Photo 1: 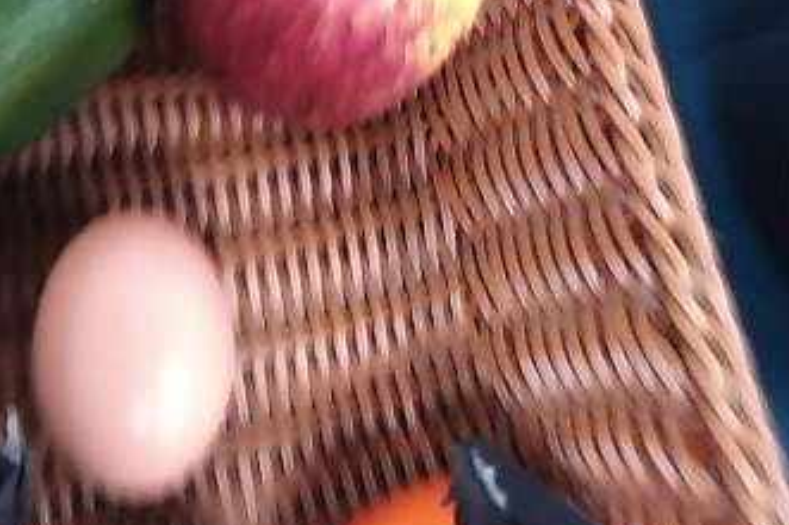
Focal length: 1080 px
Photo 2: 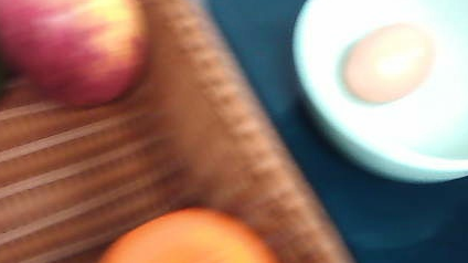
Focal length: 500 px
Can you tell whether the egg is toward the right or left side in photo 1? left
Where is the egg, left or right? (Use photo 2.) right
